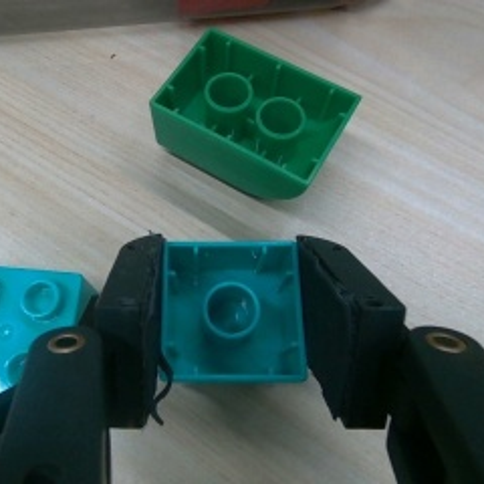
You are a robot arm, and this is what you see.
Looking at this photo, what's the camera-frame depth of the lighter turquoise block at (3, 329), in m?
0.102 m, roughly.
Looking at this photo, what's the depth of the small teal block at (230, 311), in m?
0.093 m, roughly.
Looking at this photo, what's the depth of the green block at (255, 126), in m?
0.118 m, roughly.
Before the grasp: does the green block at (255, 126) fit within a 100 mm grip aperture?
yep
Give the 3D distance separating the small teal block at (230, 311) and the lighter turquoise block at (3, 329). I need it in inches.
I'd say 2.1 in.
